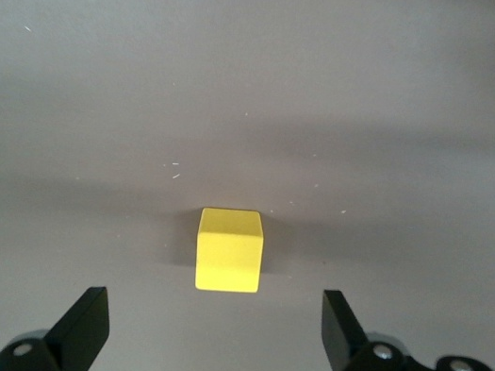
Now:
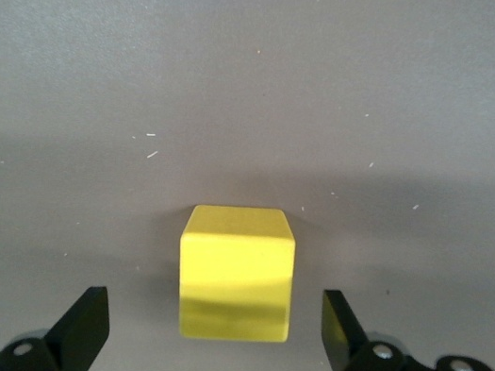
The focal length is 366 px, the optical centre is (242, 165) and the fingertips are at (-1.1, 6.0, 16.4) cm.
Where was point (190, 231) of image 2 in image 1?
[202, 231]
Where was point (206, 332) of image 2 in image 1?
[211, 287]
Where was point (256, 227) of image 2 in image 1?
[242, 227]
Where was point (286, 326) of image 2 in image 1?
[257, 284]
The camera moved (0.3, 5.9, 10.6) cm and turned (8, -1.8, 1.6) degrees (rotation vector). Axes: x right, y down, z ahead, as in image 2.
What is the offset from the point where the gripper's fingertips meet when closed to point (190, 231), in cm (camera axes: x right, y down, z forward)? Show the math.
Match in image 1: (202, 231)
Lens distortion: small
With the camera's turn undone = (202, 231) rotated by (-8, 1.8, -1.6) degrees = (215, 286)
Shift in y = 286 - 231 = 55 px
Pixels from centre = 286 - 165 = 121 px
Depth = (focal length * move down - pixels from centre * move ahead) / shift = (366 * 5.9 - 121 * 10.6) / 55 = (2159.4 - 1282.6) / 55 = 876.8 / 55 = 15.9 cm
Right of the camera = (x - centre x) * depth / focal length = (190 - 242) * 15.9 / 366 = -2.3 cm
Down from the camera = (y - centre y) * depth / focal length = (231 - 165) * 15.9 / 366 = 2.9 cm
Offset = (right, down, depth) - fingertips = (-2.3, 2.9, 15.9) - (-1.1, 6.0, 16.4) = (-1.2, -3.1, -0.5) cm
Between the fingers? no
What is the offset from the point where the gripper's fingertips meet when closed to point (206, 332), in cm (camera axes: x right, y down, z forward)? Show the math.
Match in image 1: (211, 287)
Lens distortion: small
With the camera's turn undone = (211, 287) rotated by (-8, 1.8, -1.6) degrees = (225, 347)
Shift in x = 225 - 206 = 19 px
Pixels from centre = 225 - 242 = -17 px
Depth = (focal length * move right - pixels from centre * move ahead) / shift = (366 * 0.3 - (-17) * 10.6) / 19 = (109.8 - (-180.2)) / 19 = 290 / 19 = 15.3 cm
Right of the camera = (x - centre x) * depth / focal length = (206 - 242) * 15.3 / 366 = -1.5 cm
Down from the camera = (y - centre y) * depth / focal length = (332 - 165) * 15.3 / 366 = 7.0 cm
Offset = (right, down, depth) - fingertips = (-1.5, 7.0, 15.3) - (-1.1, 6.0, 16.4) = (-0.4, 1.0, -1.1) cm
Between the fingers? yes
